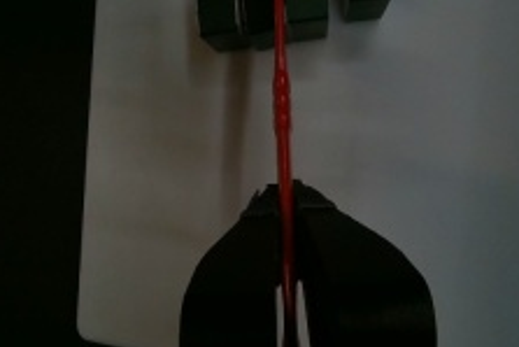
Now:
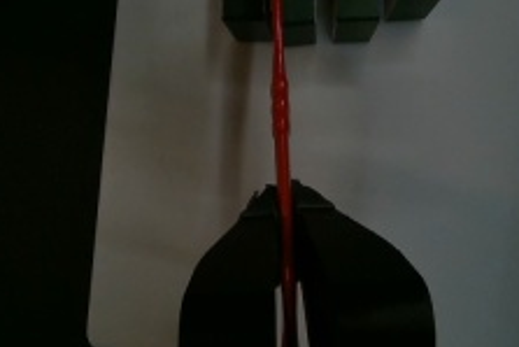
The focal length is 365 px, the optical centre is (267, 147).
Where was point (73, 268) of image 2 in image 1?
[62, 265]
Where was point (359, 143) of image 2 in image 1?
[323, 136]
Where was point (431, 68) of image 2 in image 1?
[388, 63]
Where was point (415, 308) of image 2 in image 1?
on the gripper
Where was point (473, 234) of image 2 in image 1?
[430, 215]
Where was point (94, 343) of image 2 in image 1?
[85, 335]
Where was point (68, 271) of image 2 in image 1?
[58, 267]
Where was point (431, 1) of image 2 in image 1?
[381, 3]
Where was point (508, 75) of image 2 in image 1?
[459, 67]
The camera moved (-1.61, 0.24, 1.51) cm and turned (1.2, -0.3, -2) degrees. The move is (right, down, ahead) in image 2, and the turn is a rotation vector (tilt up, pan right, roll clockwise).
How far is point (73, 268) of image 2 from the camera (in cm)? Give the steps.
Match in image 1: (62, 265)
Lens distortion: small, but non-square pixels can throw off triangulation
Estimated depth: about 22.4 cm
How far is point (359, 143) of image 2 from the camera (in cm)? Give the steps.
Match in image 1: (323, 136)
Lens distortion: small
With the camera's turn undone = (323, 136) rotated by (-1.2, 0.3, 2) degrees = (325, 146)
Disparity in x = 325 - 359 = -34 px
Pixels from centre = 325 - 267 = 58 px
Depth = (focal length * move right - pixels from centre * move ahead) / disparity = (365 * (-1.61) - 58 * 1.51) / (-34) = (-587.65 - 87.58) / (-34) = -675.23 / (-34) = 19.9 cm
